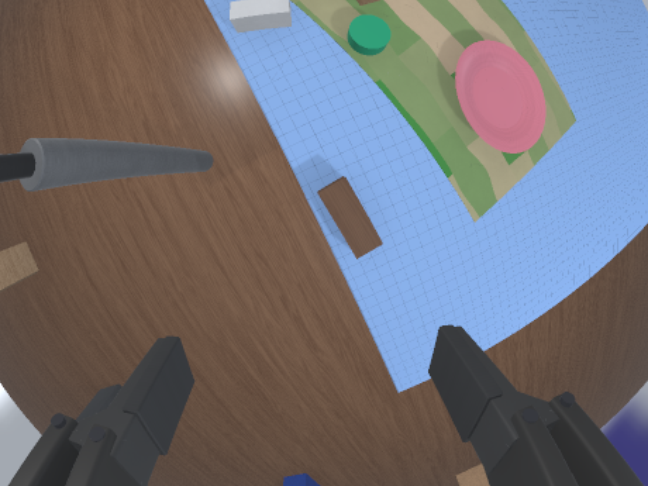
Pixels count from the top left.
What's the range from the camera to the cap at (368, 34)? Answer in cm.
Relative to the camera, the cap at (368, 34) sits at a depth of 26.0 cm.
Which one is closer up, the point at (317, 264) or the block at (350, 217)?
Of the two, the point at (317, 264) and the block at (350, 217), the one nearest the camera is the block at (350, 217).
Relative to the camera, is the point at (103, 238) nearer than the plate at (500, 96)?
Nope.
depth of the point at (588, 130)
Answer in cm.
The depth of the point at (588, 130) is 30.9 cm.
